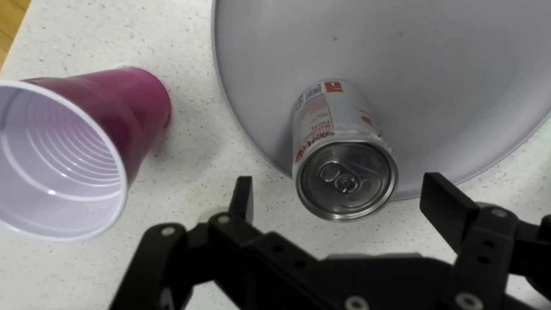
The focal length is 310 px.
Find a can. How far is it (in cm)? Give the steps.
Position in the image: (345, 168)
Opposite edges: (293, 165), (382, 136)
Size in pixels = √((382 - 293)² + (165 - 136)²) = 94 px
True size ≈ 4.8 cm
Distance = focal length × true size / size in pixels = 310 × 4.8 / 94 = 15.8 cm
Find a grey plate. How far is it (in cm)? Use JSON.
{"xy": [444, 59], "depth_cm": 23.7}
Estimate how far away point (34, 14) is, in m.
0.237
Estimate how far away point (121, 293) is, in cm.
7.8
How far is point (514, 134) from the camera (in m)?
0.255
